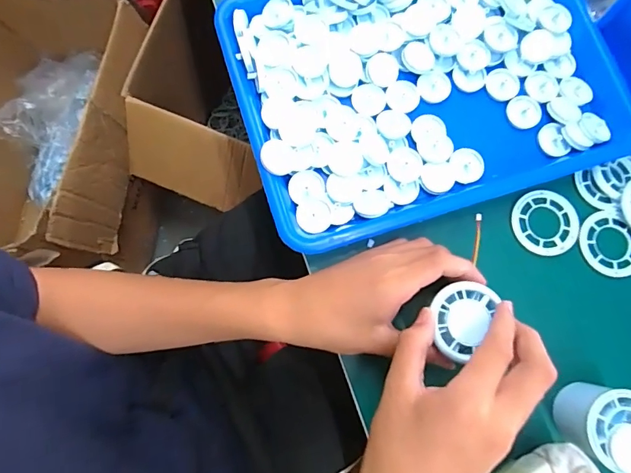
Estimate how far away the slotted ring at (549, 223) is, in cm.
38.3
